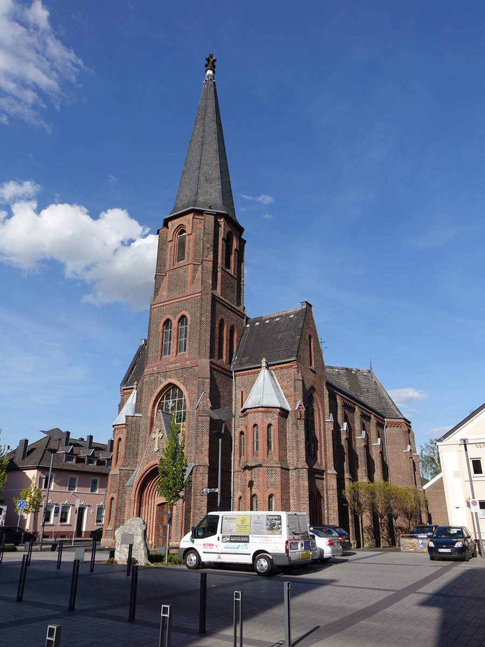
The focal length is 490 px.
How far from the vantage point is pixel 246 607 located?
10.8 m

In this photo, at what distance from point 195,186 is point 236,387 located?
49.0ft

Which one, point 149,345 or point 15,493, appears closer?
point 149,345

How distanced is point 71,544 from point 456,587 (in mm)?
29693

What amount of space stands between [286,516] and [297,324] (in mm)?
17801

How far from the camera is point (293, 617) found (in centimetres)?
987

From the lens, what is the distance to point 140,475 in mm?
28000

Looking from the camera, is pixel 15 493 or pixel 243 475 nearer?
pixel 243 475

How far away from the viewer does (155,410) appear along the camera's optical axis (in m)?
30.8

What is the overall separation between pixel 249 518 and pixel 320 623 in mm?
7915

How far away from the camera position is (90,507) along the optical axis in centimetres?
4788

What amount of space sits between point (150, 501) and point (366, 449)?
19.0 meters

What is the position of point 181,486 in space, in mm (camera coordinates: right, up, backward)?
(-2843, -7552, -22828)

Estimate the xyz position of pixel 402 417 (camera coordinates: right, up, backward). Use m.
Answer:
(16.02, -9.35, -49.09)

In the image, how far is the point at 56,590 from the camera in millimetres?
13195

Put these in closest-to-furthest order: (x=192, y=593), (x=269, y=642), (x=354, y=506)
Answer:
1. (x=269, y=642)
2. (x=192, y=593)
3. (x=354, y=506)

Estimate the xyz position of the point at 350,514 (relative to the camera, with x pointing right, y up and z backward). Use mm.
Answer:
(7081, -12519, -32188)

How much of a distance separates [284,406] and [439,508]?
25.4m

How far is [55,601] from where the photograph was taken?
451 inches

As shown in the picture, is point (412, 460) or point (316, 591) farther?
point (412, 460)

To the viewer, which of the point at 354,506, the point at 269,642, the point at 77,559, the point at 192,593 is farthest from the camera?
the point at 354,506

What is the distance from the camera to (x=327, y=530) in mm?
22344

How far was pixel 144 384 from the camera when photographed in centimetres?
3162
